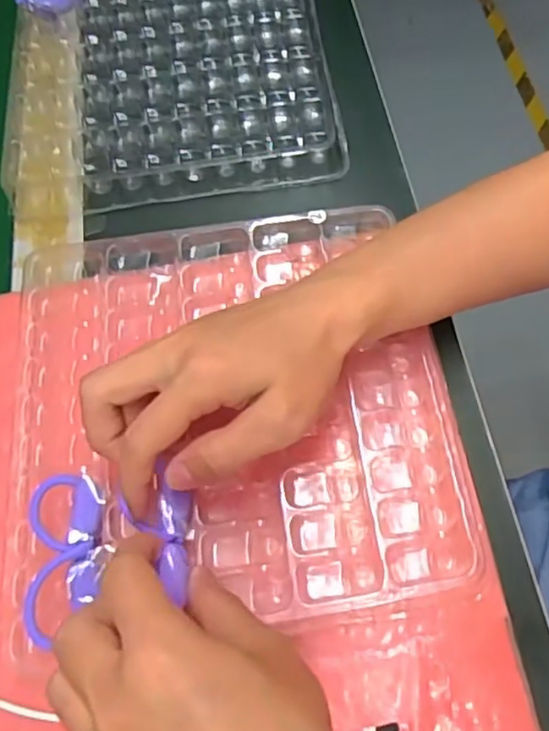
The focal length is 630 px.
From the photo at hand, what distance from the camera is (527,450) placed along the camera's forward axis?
3.811 ft

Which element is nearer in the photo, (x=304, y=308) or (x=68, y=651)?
(x=68, y=651)

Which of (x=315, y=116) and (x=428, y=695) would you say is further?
(x=315, y=116)

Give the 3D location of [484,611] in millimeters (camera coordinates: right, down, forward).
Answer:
(116, 134, 350)

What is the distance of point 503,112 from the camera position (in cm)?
198.3

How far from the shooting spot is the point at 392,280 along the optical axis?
34.9cm

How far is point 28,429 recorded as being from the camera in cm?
39.4

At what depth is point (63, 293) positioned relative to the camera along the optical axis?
434 mm

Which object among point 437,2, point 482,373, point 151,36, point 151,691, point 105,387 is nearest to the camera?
point 151,691

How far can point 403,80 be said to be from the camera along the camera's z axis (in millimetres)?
1898

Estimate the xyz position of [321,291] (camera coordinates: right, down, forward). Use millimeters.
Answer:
(28, -43, 352)

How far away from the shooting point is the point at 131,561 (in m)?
0.292

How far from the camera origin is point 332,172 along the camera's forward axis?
0.479 meters

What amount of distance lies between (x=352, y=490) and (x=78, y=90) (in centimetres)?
37.1

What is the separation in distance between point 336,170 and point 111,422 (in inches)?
10.24

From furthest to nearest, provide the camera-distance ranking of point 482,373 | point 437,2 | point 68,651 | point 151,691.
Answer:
point 437,2, point 482,373, point 68,651, point 151,691

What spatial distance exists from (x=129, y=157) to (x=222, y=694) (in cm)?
37.6

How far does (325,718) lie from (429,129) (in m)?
1.996

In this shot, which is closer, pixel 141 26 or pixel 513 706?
pixel 513 706

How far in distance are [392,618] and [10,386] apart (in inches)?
10.91

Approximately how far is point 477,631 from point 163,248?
1.016ft

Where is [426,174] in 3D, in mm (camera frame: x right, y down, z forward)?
(502, -632, 1979)

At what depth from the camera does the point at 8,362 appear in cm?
43.9
